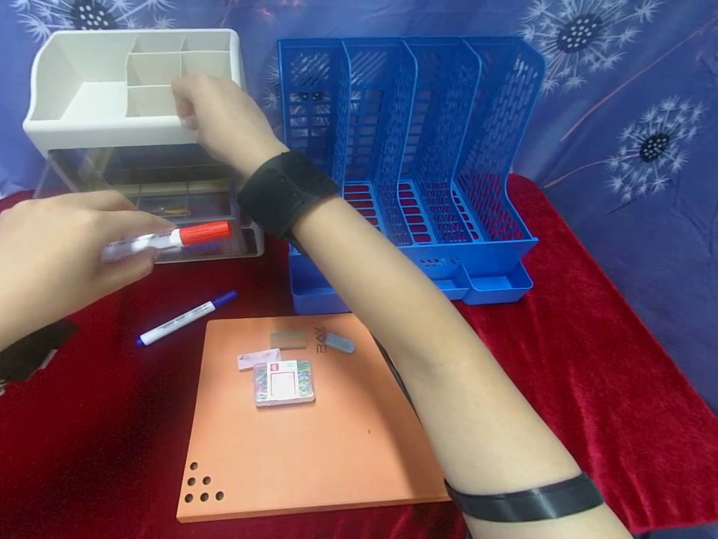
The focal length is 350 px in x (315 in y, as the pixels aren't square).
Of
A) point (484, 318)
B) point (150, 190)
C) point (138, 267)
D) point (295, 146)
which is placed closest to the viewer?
point (138, 267)

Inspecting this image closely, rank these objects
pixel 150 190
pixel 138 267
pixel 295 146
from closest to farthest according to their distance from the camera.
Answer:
pixel 138 267, pixel 150 190, pixel 295 146

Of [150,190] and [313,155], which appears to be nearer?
[150,190]

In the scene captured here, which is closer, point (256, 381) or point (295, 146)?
point (256, 381)

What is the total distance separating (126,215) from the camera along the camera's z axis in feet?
0.659

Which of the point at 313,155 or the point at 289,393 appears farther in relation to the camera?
the point at 313,155

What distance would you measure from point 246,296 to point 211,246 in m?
0.182

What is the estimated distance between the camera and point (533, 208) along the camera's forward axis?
2.259 ft

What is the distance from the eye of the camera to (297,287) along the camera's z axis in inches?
17.37

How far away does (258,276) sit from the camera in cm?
50.8

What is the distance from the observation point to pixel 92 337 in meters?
0.404

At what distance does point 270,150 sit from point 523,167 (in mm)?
632

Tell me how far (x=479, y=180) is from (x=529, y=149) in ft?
0.523

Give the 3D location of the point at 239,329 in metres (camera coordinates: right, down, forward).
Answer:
(-0.160, 0.089, 0.449)

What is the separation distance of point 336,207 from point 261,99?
0.355 metres

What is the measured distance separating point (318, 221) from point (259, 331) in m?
0.255

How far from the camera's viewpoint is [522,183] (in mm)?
739

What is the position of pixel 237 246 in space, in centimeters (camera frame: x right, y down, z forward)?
(-12.4, -2.6, 34.4)

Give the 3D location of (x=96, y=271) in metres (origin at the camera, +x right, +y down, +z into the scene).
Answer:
(-0.156, 0.001, 0.189)

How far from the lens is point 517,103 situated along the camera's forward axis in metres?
0.520

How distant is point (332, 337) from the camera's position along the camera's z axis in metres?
0.449

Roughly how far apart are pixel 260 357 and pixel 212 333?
0.270 ft

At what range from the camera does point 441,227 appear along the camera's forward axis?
1.962 feet
